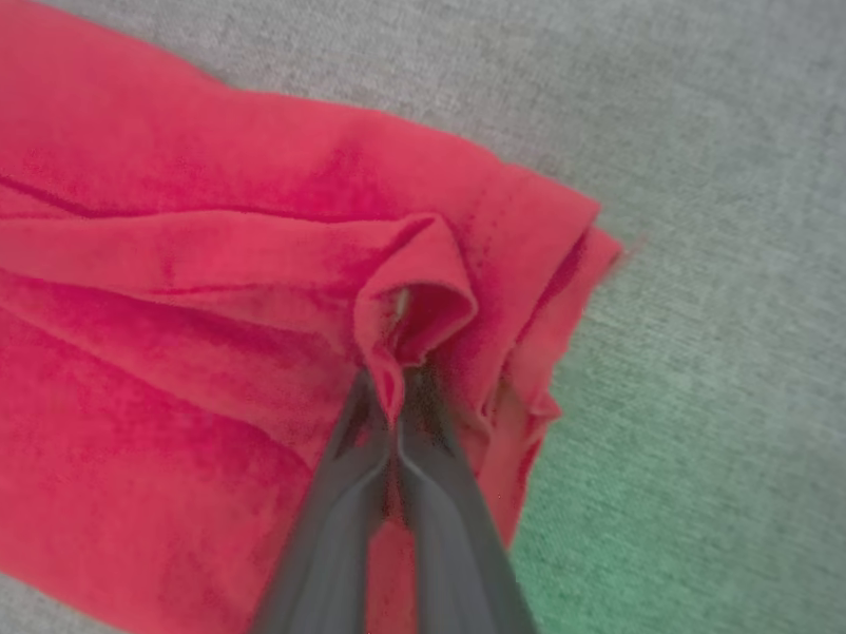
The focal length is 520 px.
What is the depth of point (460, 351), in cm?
9.7
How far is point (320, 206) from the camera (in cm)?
10.4
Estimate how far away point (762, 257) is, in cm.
11.1
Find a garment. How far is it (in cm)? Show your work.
Location: (73, 256)
Opposite edges: (1, 570), (173, 56)
Size in pixels = √((173 − 1)² + (570 − 56)²) = 542 px
Actual size ≈ 11.6 cm
Distance from the camera = focal length × actual size ÷ size in pixels = 520 × 11.6 ÷ 542 = 11.1 cm
